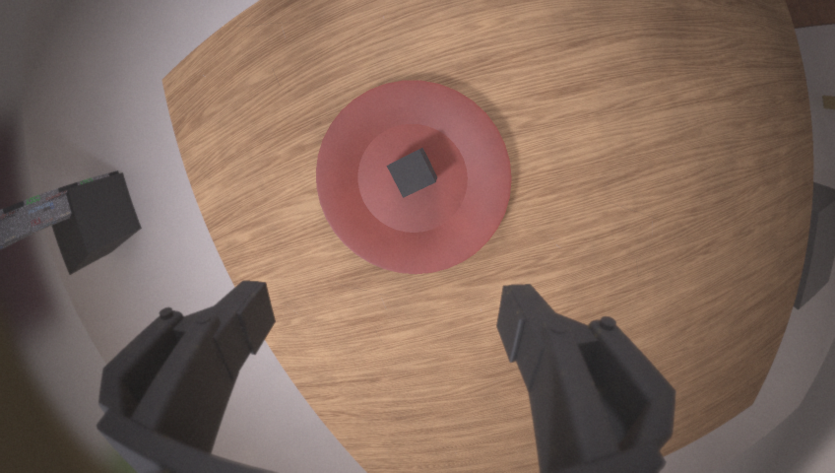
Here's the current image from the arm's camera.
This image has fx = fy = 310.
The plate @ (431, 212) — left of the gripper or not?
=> No.
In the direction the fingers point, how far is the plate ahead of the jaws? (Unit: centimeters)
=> 25.7
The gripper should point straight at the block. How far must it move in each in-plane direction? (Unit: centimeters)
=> 1.0 right, then 0.8 up
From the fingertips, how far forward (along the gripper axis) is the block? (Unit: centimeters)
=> 22.3
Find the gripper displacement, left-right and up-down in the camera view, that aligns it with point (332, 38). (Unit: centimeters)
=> 8.5 left, then 16.5 up
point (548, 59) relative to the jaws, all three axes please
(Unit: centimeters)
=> 16.0 right, then 13.9 up, then 24.8 forward
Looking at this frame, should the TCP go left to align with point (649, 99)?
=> No.
